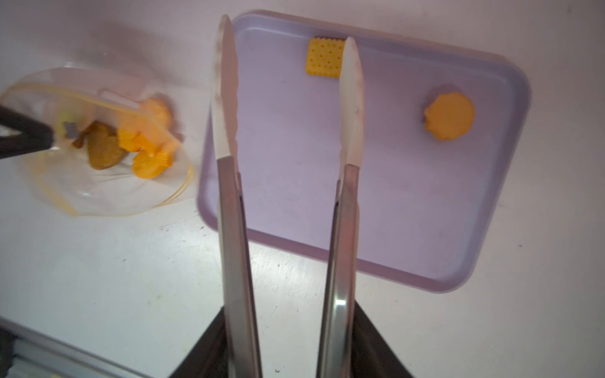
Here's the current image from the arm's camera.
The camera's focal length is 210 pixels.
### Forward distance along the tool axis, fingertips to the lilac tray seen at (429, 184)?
146 millimeters

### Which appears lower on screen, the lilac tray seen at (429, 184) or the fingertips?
the fingertips

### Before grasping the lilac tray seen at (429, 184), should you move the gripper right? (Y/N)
Y

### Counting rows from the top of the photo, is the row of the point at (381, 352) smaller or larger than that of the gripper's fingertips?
larger

